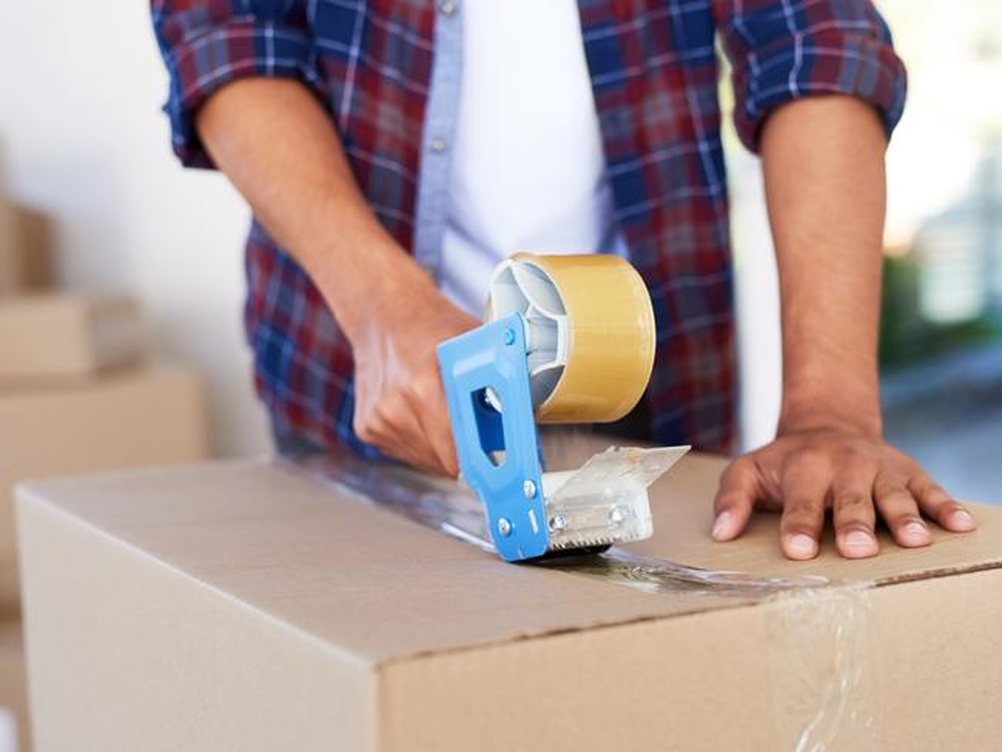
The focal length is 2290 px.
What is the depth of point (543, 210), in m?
1.848
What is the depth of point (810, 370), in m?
1.620
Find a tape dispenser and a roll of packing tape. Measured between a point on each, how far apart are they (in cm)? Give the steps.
Tape dispenser: pixel (555, 379), depth: about 133.6 cm
Roll of packing tape: pixel (580, 332), depth: about 131.2 cm
Gap across the image: about 3.1 cm
Depth gap = 133.6 - 131.2 = 2.4 cm
Distance = sqrt(gap across the image^2 + depth gap^2) = sqrt(3.1^2 + 2.4^2) = 3.9 cm
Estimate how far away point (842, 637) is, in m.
1.244
